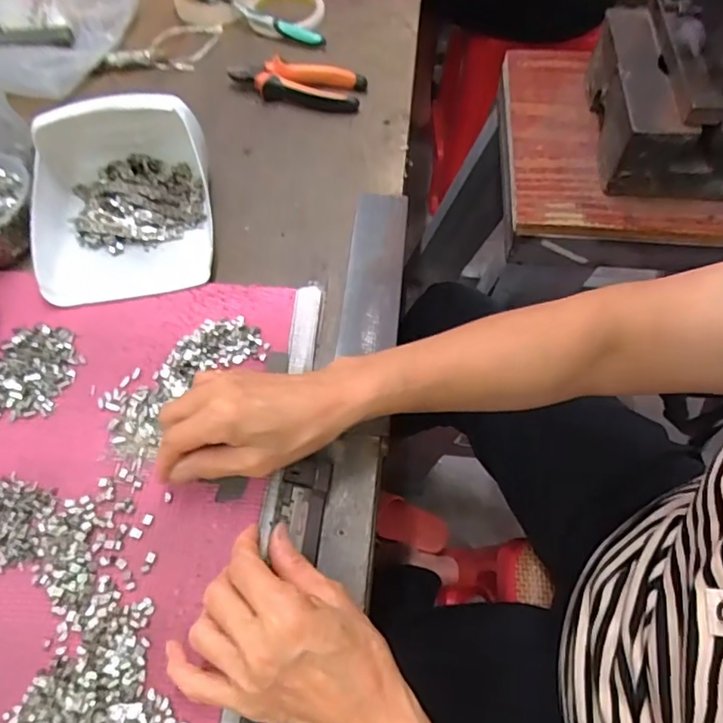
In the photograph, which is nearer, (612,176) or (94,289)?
(94,289)

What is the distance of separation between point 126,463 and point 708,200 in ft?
1.986

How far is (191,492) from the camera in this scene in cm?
39.2

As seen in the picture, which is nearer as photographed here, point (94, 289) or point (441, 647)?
point (94, 289)

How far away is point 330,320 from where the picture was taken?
46.9cm

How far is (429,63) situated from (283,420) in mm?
1179

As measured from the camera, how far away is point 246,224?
1.744 feet

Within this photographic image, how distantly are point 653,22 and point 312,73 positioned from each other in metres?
0.371

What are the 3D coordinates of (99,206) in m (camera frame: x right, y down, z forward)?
(-0.241, -0.143, 0.506)

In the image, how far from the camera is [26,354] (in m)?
0.440

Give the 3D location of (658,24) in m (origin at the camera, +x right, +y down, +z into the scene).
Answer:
(0.317, -0.360, 0.589)

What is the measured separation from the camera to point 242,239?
0.520 metres

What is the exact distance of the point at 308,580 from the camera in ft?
1.078

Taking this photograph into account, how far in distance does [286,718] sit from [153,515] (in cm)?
16.0

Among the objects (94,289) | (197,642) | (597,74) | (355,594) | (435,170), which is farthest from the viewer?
(435,170)

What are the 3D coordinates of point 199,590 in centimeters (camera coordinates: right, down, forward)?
(-10.6, 15.0, 36.1)

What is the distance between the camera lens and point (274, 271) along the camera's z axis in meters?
0.498

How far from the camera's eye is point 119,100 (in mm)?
483

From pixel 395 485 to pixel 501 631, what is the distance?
51.6 centimetres

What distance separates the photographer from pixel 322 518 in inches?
15.21

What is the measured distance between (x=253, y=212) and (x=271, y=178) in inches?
2.11

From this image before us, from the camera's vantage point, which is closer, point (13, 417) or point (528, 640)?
point (13, 417)

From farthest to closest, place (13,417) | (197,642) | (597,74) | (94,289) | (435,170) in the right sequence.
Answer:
(435,170) > (597,74) > (94,289) > (13,417) > (197,642)
